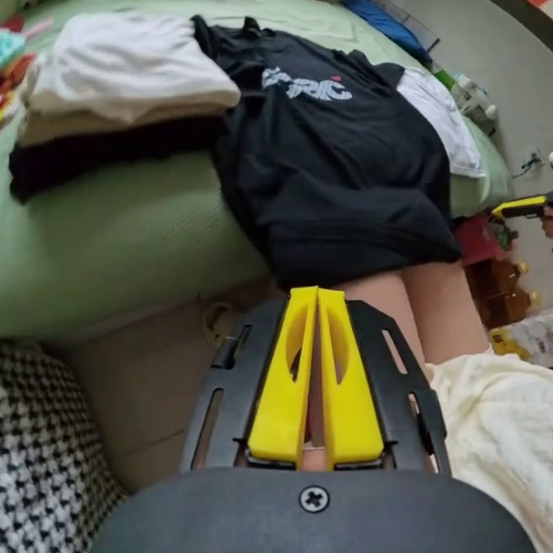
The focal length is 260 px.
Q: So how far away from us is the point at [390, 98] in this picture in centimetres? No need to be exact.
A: Its depth is about 55 centimeters.
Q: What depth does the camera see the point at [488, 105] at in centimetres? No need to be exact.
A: 76 centimeters from the camera.
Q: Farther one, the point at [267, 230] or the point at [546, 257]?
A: Looks like the point at [546, 257].
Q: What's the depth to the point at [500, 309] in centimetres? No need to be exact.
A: Approximately 106 centimeters.
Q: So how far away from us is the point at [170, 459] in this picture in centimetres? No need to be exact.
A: About 57 centimeters from the camera.
